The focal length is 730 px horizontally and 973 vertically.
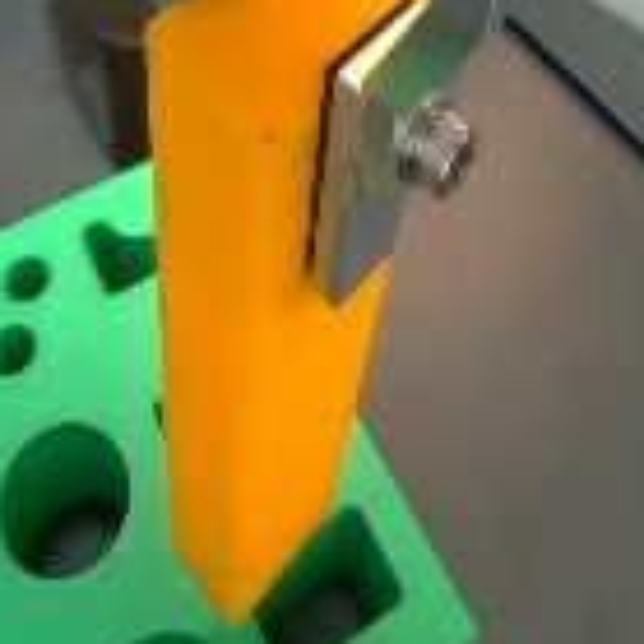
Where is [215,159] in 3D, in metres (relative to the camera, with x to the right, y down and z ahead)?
(-0.018, -0.021, 0.123)

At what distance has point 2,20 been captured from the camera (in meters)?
0.501

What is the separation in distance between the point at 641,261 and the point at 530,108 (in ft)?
0.351

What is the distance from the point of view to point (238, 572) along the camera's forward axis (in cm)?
20.2

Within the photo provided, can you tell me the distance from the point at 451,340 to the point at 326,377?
0.743ft

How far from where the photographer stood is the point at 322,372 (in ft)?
0.579

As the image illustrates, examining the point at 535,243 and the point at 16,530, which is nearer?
the point at 16,530

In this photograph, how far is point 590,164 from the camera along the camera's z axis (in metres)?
0.470

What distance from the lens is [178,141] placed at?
128mm

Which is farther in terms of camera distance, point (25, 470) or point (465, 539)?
point (465, 539)

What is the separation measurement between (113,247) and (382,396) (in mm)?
147

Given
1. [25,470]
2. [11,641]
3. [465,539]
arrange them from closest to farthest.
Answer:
[11,641]
[25,470]
[465,539]

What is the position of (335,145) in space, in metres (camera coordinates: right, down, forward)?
(0.002, -0.021, 0.117)

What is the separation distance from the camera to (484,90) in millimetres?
498

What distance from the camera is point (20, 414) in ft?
0.962

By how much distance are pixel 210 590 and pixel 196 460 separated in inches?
2.07

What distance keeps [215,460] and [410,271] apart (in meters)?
0.258

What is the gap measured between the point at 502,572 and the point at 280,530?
16.0 centimetres

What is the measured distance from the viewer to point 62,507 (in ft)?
1.060

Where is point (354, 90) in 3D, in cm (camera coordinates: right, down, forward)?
(0.5, -2.6, 10.9)

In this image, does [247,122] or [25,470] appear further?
[25,470]

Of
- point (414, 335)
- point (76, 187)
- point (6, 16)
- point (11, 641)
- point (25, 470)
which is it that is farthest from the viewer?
point (6, 16)

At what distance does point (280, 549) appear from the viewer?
22.1 cm
